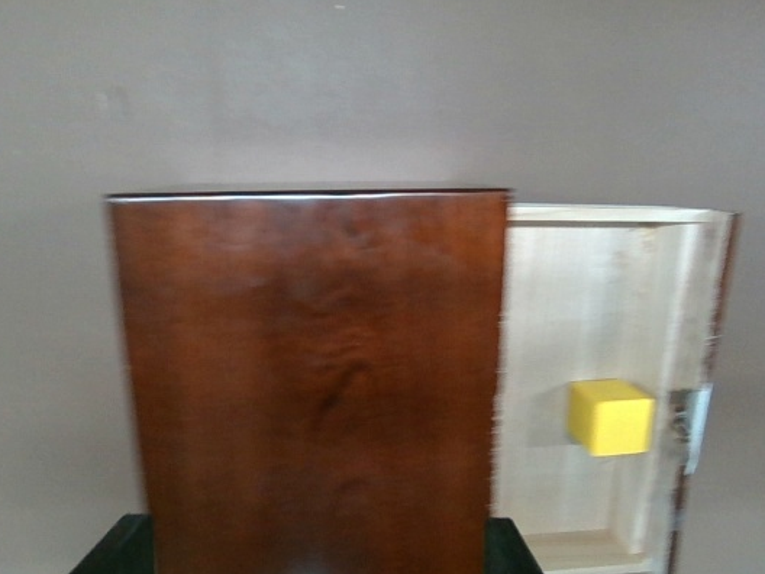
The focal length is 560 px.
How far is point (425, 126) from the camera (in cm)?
54.8
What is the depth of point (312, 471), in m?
0.401
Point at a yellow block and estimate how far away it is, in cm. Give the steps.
Position in the image: (609, 421)
Edge pixels: (611, 380), (611, 454)
Span in pixels = 454 - 380 = 74 px
Actual span ≈ 6.5 cm
Depth = focal length × actual span / span in pixels = 560 × 6.5 / 74 = 49.2 cm
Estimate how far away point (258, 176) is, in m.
0.551
